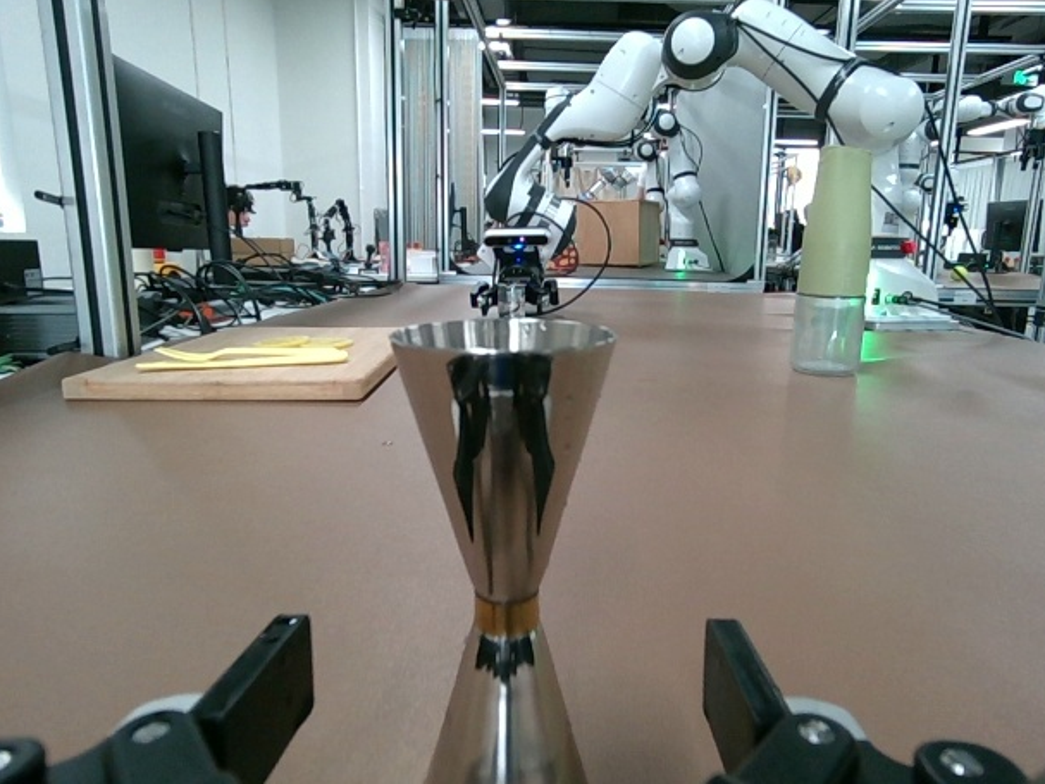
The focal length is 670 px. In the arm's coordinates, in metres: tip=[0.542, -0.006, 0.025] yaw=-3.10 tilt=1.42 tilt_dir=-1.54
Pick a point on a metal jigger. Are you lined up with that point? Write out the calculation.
Metal jigger: at (503, 392)
Where the gripper would land if it went straight down: (513, 767)
Error right in the image ~ 0.001 m
Error up in the image ~ -0.028 m (as if seen from straight overhead; perspective puts the point's pixel above the landing spot)
Image right, in the arm's axes = (cos(yaw), sin(yaw)) = (cos(-3.10), sin(-3.10)) = (-0.999, -0.042)
Image up, in the arm's axes = (-sin(yaw), cos(yaw)) = (0.042, -0.999)
Move = error right * image right + error up * image up = 0.001 * (-0.999, -0.042) + (-0.028) * (0.042, -0.999) = (-0.002, 0.028) m
Target = tip + move = (0.542, -0.006) + (-0.002, 0.028) = (0.540, 0.022) m
Length of the move = sqrt((-0.002)**2 + 0.028**2) = 0.028 m
Lined up (within 0.02 m)? 0.028 >= 0.02, so no
